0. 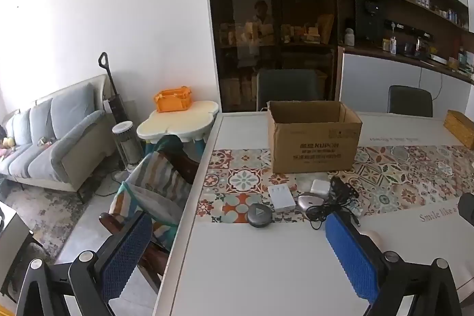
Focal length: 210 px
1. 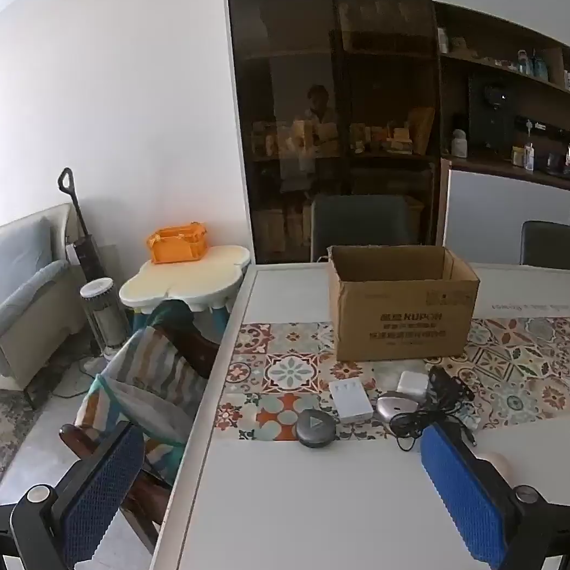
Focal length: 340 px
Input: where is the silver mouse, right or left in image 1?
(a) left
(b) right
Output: b
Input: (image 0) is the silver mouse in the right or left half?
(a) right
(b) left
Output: a
